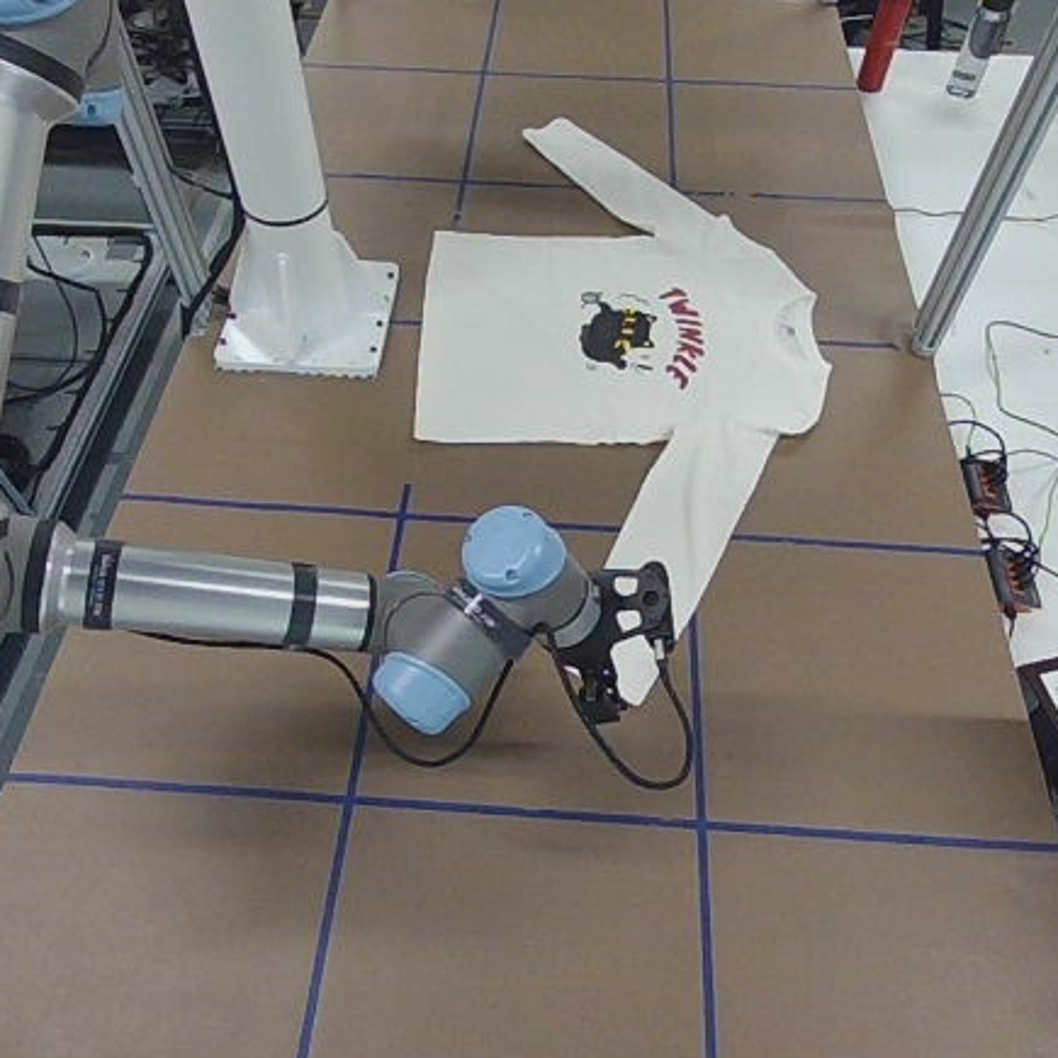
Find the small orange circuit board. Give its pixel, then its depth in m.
(983, 475), 1.381 m
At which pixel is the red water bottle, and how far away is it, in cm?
(891, 18), 196.9 cm
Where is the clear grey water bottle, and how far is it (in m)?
(988, 25), 1.975 m
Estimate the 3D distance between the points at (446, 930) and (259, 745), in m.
0.307
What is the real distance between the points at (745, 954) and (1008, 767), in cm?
39.1
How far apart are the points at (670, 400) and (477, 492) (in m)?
0.341
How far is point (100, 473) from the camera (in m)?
2.372
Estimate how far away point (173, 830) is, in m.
1.001
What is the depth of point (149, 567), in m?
0.753
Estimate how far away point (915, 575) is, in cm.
119.7
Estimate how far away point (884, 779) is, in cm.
103.6
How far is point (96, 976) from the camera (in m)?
0.916
